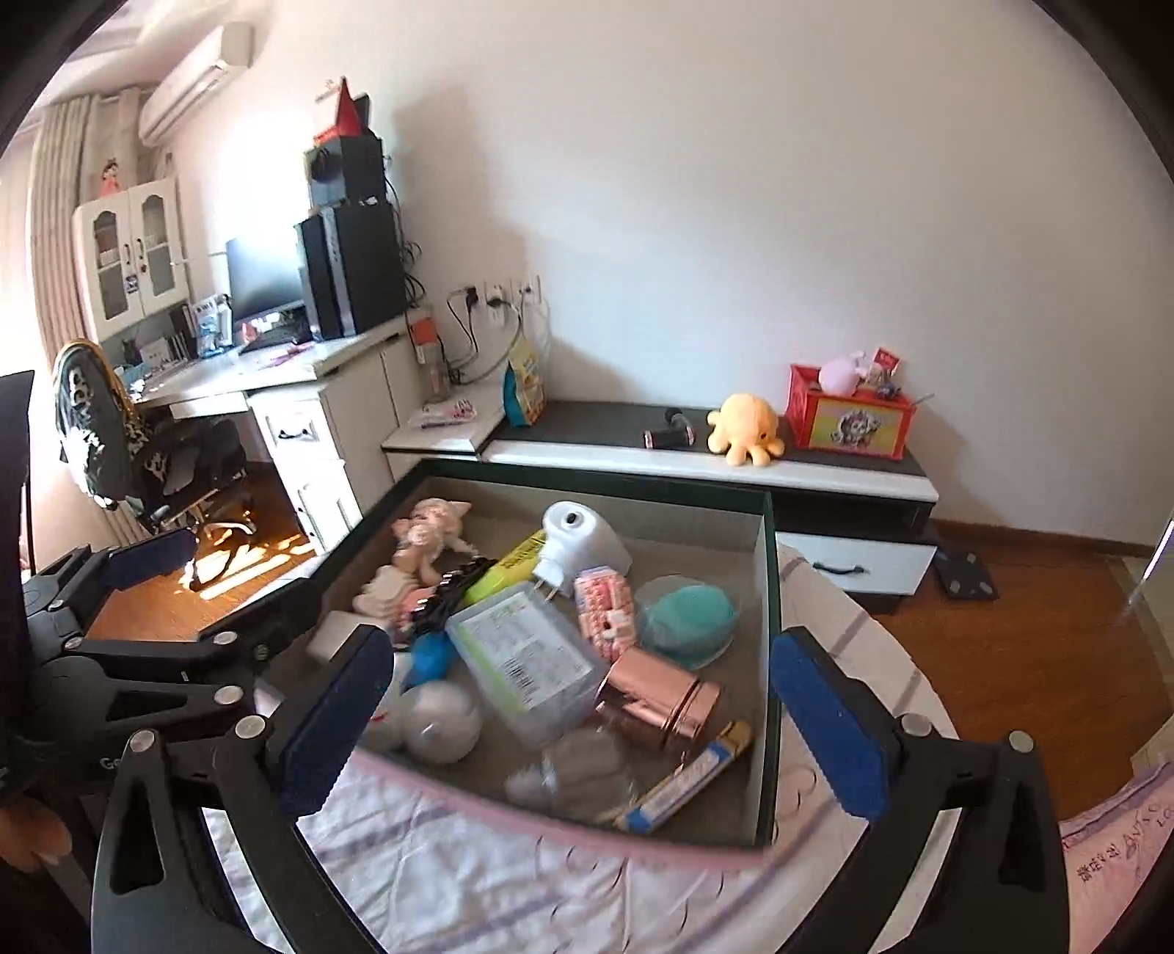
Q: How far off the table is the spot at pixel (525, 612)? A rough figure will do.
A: Roughly 3 centimeters
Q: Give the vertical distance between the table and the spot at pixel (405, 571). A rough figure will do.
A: Roughly 3 centimeters
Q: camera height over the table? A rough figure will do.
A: Roughly 23 centimeters
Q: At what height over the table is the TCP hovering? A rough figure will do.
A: Roughly 13 centimeters
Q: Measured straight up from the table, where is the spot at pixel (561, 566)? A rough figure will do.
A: Roughly 3 centimeters
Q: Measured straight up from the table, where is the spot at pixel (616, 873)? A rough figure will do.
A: Roughly 0 centimeters
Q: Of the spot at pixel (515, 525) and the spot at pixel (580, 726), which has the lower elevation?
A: The spot at pixel (515, 525)
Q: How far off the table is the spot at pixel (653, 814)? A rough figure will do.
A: Roughly 2 centimeters
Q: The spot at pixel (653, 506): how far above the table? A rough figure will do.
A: Roughly 3 centimeters
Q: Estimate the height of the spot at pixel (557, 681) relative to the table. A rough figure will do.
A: Roughly 3 centimeters
